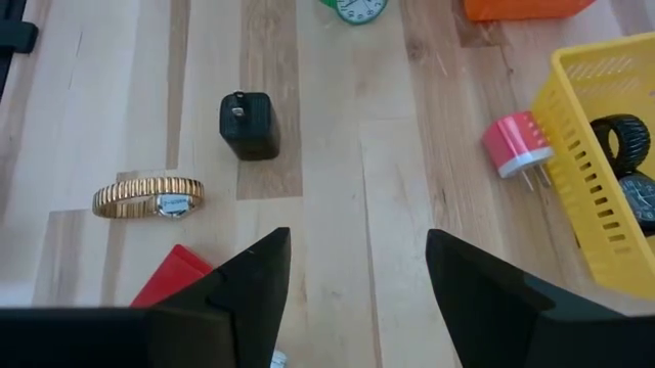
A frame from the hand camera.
to point at the black charger located at (248, 126) how must the gripper move in left right and up down
I need it in metres.
0.060 to the left; 0.018 up

Move the jaws to point at the red block: how far each way (metres)?
0.103 to the left; 0.066 down

sideways move needed to align with the pink charger located at (517, 144) (metres)?
0.109 to the right

Along the hand's up/down axis, how far is the pink charger located at (517, 144) from the gripper's pointing line (metres)?
0.007 up

Quick check: fingertips to the pink charger located at (517, 144), along the approach axis, how far (metres)? Leave out the unit.
0.111

